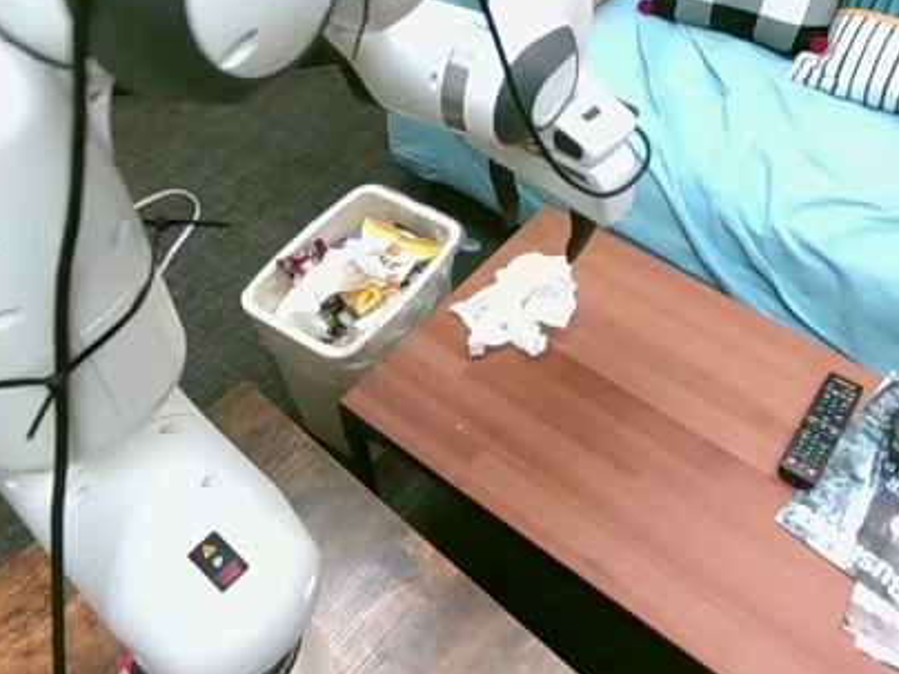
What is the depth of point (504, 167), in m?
0.911
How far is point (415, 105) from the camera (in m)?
0.702
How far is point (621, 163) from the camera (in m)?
0.788
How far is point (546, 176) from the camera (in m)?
0.849
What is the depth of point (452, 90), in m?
0.671
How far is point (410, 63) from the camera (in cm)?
68.3
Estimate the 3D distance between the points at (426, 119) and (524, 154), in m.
0.168
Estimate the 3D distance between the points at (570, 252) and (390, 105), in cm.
28.1
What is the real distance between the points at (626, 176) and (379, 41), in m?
0.262
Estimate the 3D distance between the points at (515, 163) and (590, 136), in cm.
13.0
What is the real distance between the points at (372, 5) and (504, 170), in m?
0.448
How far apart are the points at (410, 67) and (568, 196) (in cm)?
23.0
